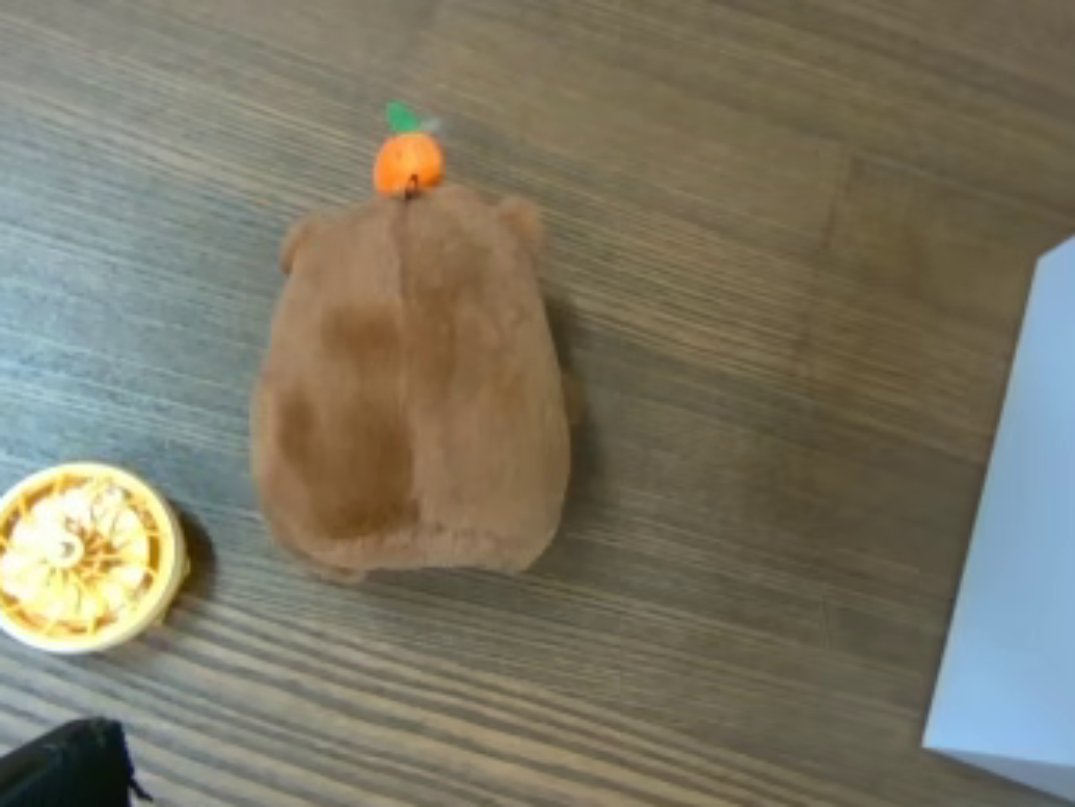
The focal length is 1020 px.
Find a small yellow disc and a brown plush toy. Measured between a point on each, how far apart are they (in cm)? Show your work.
Small yellow disc: at (82, 565), depth ≈ 27.0 cm
Brown plush toy: at (409, 394), depth ≈ 24.6 cm
Difference across the image ≈ 10.4 cm
Depth difference = 27.0 - 24.6 = 2.4 cm
Total distance = √(difference across the image² + depth difference²) = √(10.4² + 2.4²) = 10.7 cm
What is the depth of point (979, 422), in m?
0.365
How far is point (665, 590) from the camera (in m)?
0.326
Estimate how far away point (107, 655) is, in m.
0.287
